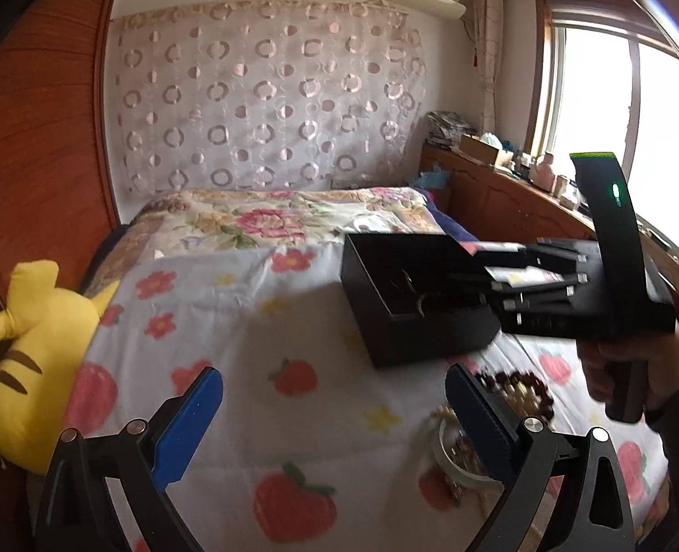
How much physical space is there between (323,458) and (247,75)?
2047 millimetres

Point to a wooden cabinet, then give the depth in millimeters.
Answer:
[516,207], 1331 millimeters

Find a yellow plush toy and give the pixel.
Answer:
[33, 348]

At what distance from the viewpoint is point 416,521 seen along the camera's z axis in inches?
4.48

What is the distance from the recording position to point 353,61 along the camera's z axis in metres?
1.548

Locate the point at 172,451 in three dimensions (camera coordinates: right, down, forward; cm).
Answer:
(-5.0, 5.2, 5.9)

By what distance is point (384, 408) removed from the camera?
0.185 metres

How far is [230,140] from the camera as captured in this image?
1.675m

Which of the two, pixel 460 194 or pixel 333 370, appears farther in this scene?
pixel 460 194

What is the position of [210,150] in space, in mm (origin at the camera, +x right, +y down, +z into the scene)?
(-900, -896, 1662)

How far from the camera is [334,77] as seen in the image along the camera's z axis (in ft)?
5.248

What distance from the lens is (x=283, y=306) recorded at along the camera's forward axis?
0.266 metres

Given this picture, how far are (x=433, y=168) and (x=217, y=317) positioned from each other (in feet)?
6.950

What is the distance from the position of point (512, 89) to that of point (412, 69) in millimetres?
790

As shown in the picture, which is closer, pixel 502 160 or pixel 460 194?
pixel 502 160

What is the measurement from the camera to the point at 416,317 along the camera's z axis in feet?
0.600

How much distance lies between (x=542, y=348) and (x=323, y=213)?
1.011m

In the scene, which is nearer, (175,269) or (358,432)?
(358,432)

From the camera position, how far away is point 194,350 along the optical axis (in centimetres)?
20.8
